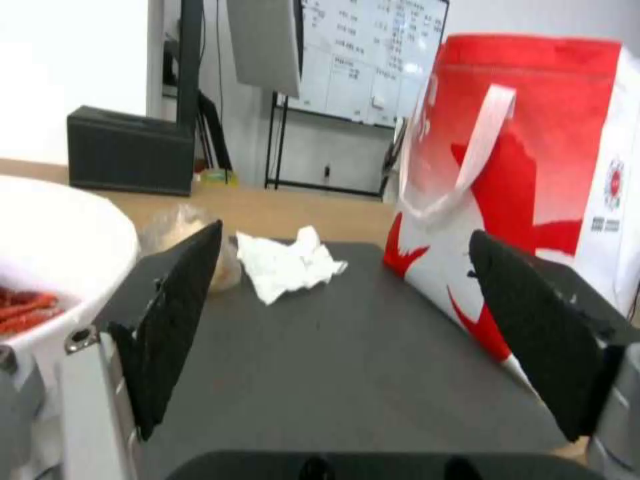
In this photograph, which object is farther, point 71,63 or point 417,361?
point 71,63

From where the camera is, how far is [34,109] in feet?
2.05

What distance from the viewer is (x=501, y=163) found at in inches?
13.58

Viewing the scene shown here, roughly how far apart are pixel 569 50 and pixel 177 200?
0.60 m

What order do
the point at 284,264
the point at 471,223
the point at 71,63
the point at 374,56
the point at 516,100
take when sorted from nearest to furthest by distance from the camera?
1. the point at 516,100
2. the point at 471,223
3. the point at 284,264
4. the point at 71,63
5. the point at 374,56

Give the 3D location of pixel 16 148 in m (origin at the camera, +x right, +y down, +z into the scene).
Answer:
(-0.596, -0.138, 0.632)

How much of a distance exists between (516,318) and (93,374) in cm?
11.2

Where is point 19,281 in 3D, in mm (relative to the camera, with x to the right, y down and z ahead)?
(-265, 26, 283)

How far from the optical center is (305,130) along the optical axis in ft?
10.66

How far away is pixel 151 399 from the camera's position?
80mm

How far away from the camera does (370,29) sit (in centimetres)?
294.3

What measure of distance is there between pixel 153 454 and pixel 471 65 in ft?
1.30

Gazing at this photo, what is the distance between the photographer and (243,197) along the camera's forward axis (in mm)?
720

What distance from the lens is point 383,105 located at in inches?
129.67

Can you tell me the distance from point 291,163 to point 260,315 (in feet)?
9.84

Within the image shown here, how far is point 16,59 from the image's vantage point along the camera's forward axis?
0.60m

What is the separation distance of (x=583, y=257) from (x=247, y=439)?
35.7 centimetres

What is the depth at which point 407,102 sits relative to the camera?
11.132 feet

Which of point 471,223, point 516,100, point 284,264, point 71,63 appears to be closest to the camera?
point 516,100

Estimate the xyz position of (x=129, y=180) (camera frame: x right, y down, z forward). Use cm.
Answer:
(-34.5, -8.4, 58.6)

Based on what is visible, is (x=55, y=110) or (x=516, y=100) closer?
(x=516, y=100)

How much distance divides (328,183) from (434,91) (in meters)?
3.13
